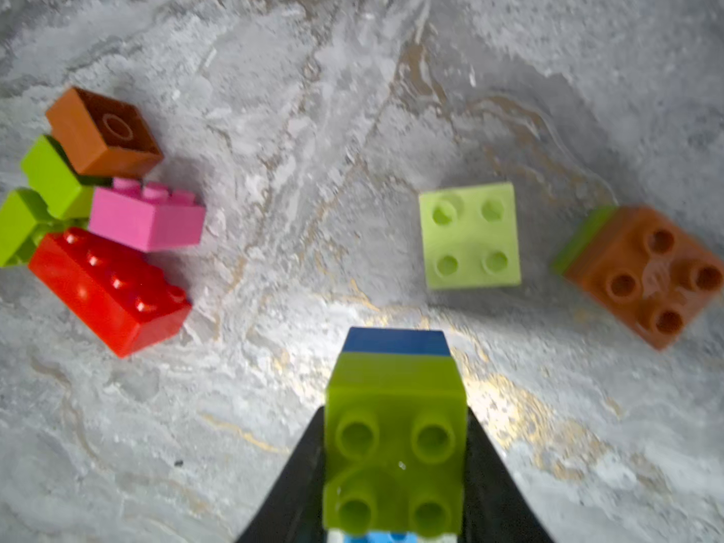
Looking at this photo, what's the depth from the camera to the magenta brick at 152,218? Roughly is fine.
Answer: roughly 146 mm
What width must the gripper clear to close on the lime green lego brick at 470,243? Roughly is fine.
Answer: roughly 31 mm
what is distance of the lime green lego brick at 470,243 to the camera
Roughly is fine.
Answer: roughly 115 mm
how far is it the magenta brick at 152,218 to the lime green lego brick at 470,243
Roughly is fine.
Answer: roughly 133 mm
